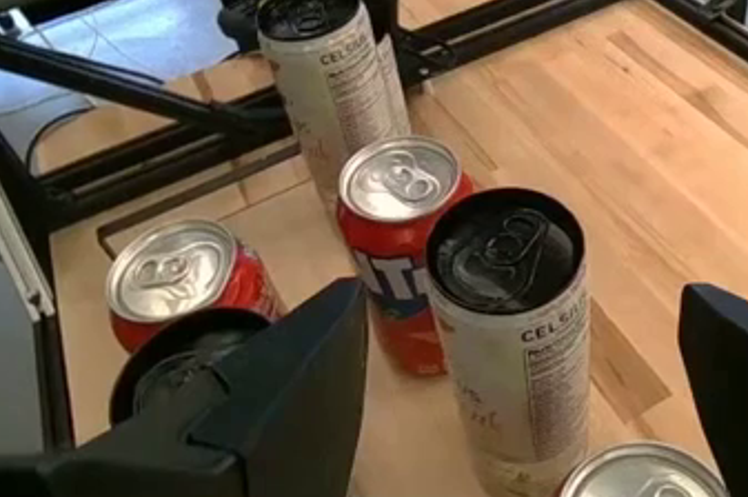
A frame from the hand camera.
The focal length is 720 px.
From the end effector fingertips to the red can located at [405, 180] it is 218 mm.
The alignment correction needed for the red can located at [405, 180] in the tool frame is 42 mm left and 56 mm down.
